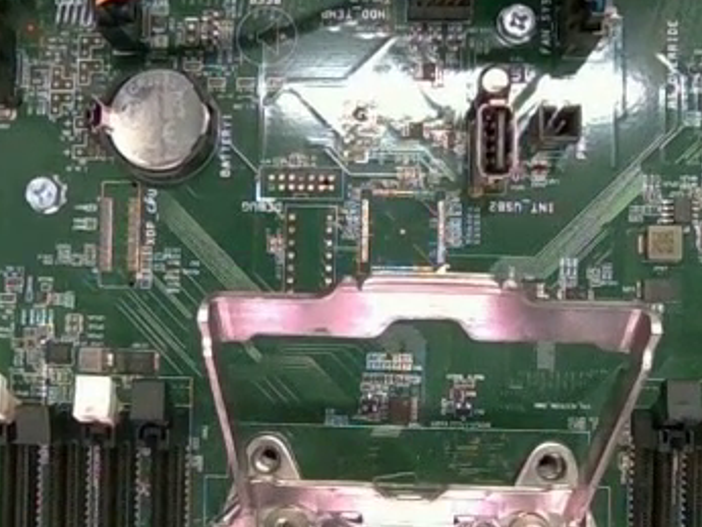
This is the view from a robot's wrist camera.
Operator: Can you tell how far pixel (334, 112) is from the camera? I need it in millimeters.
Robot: Approximately 164 mm.
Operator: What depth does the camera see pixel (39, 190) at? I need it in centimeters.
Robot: Roughly 16.5 cm.
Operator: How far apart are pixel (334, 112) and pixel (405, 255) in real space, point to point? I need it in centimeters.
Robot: About 3.2 cm.
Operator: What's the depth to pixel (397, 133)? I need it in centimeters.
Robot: Roughly 16.3 cm.
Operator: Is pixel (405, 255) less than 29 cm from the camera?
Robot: Yes.
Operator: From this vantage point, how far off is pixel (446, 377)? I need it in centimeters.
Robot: It's roughly 15.8 cm from the lens.
